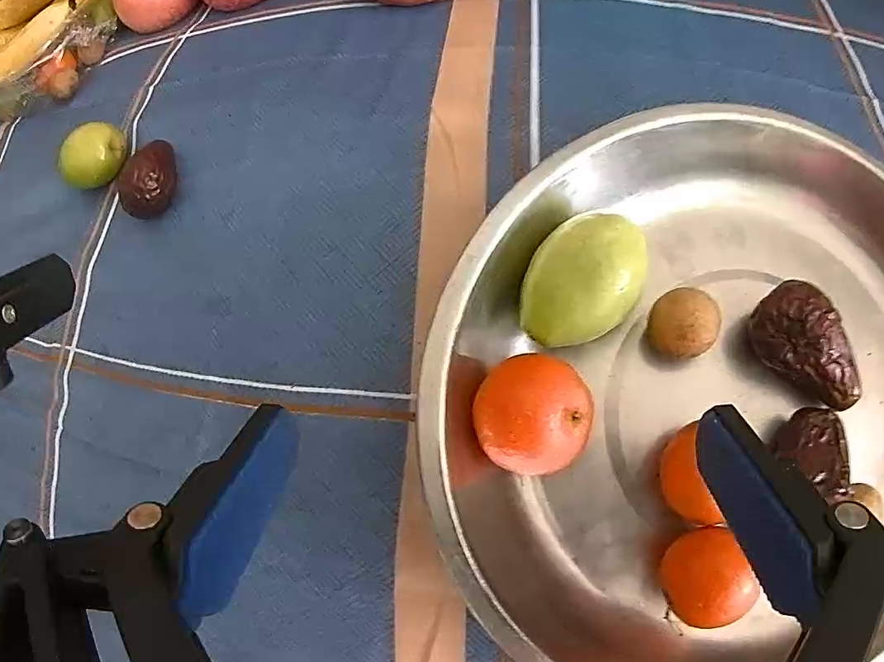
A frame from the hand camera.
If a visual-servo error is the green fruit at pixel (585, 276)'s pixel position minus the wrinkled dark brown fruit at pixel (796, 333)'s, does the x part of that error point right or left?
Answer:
left
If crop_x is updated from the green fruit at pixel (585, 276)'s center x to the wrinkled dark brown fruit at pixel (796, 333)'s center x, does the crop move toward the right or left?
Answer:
right
